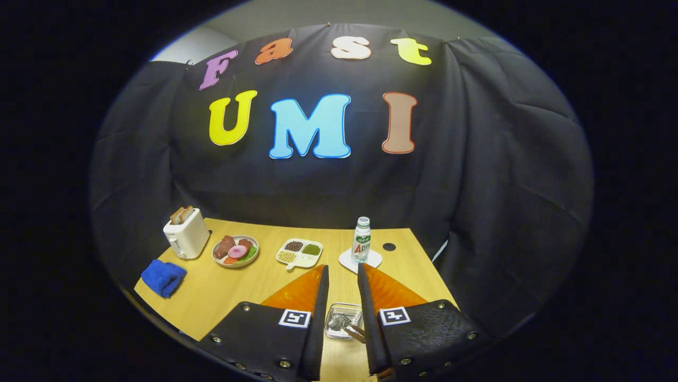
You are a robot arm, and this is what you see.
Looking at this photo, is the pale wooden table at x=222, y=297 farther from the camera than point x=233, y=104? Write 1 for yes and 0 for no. 0
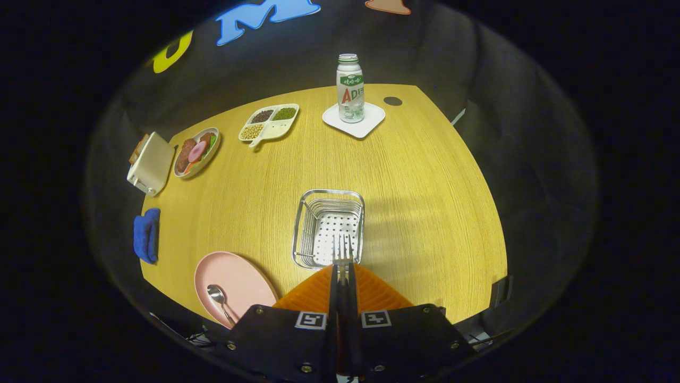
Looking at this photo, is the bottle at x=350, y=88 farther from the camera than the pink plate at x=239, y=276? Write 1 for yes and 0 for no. 1
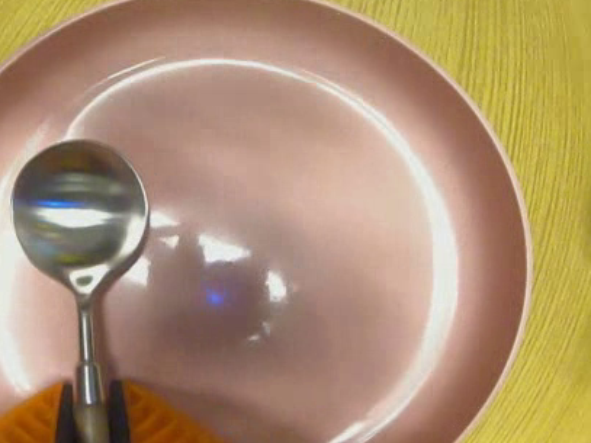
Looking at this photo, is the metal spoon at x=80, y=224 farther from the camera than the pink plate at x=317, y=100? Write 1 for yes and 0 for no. 0
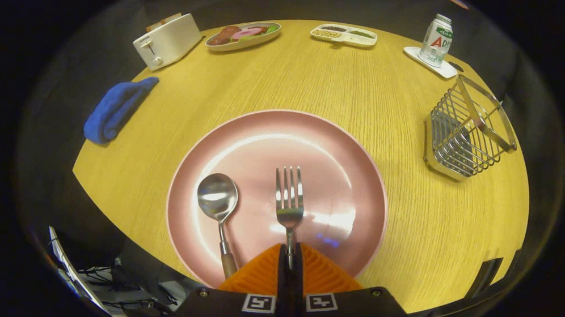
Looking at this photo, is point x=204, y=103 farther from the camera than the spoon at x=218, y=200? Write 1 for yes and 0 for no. 1
